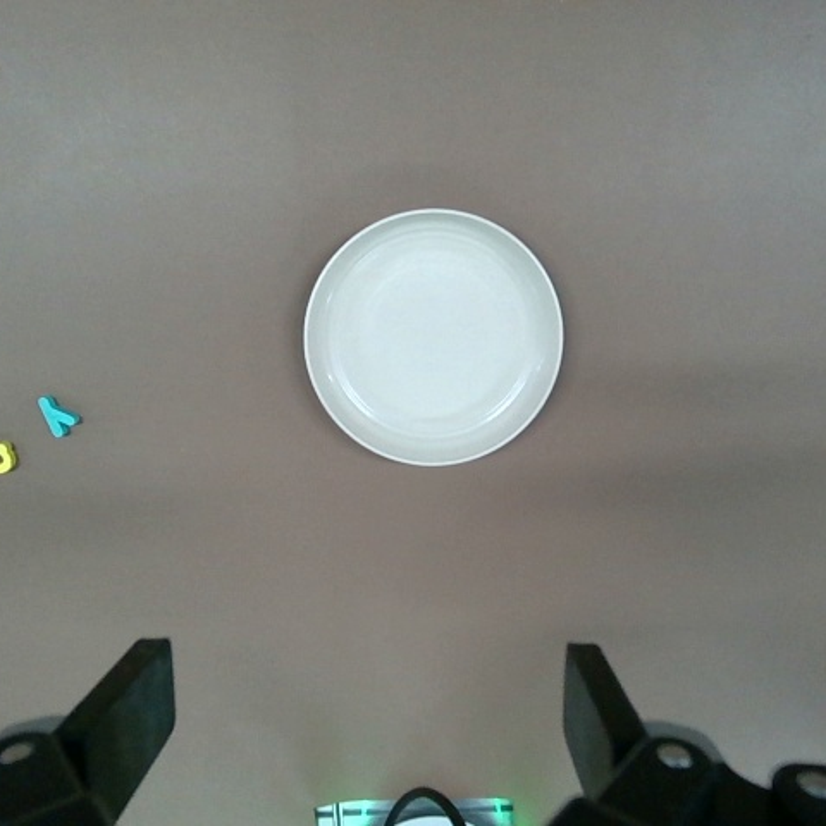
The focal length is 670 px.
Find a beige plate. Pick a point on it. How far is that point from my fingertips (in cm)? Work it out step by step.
Where the fingertips would meet: pixel (375, 658), depth ≈ 16.4 cm
Beige plate: pixel (436, 339), depth ≈ 53.0 cm
Ahead = object depth - fingertip depth = 53.0 - 16.4 = 36.6 cm
Right of the fingertips ≈ 2.4 cm
Down from the fingertips ≈ -12.0 cm
Straight-line distance = sqrt(ahead^2 + right^2 + down^2) = sqrt(36.6^2 + 2.4^2 + (-12.0)^2) = 38.6 cm
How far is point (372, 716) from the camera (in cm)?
63.3
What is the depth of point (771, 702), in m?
0.630
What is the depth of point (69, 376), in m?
0.540
